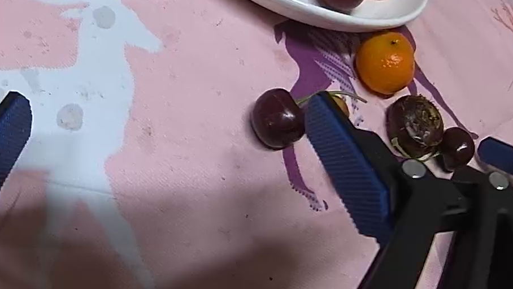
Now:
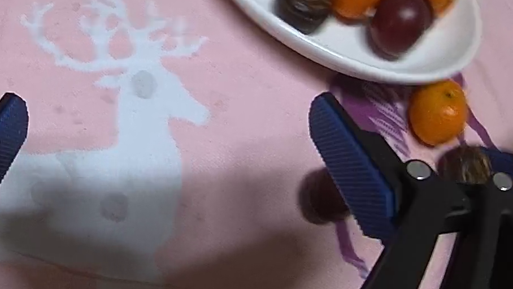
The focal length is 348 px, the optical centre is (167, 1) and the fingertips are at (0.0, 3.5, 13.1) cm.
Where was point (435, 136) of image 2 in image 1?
[381, 83]
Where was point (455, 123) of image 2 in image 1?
[400, 71]
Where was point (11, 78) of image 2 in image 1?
out of view
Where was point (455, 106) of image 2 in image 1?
[399, 53]
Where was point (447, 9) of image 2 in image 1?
out of view
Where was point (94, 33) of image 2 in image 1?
out of view
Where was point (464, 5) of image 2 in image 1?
out of view
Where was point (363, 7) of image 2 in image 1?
out of view
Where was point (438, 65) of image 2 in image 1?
[383, 17]
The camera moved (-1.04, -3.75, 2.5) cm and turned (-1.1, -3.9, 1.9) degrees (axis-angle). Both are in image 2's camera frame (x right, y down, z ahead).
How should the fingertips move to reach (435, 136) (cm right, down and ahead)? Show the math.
In image 1: (381, 83)
Lens distortion: too large to triangulate
Depth ~ 14.7 cm
Right of the camera ~ 15.7 cm
Down from the camera ~ 7.9 cm
Offset = (right, down, depth) - fingertips = (15.7, 7.9, 14.7) - (0.0, 3.5, 13.1) = (15.7, 4.4, 1.6) cm
Between the fingers? no
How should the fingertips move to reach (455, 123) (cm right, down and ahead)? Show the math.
In image 1: (400, 71)
Lens distortion: too large to triangulate
Depth ~ 14.3 cm
Right of the camera ~ 17.0 cm
Down from the camera ~ 7.2 cm
Offset = (right, down, depth) - fingertips = (17.0, 7.2, 14.3) - (0.0, 3.5, 13.1) = (17.0, 3.7, 1.2) cm
Between the fingers? no
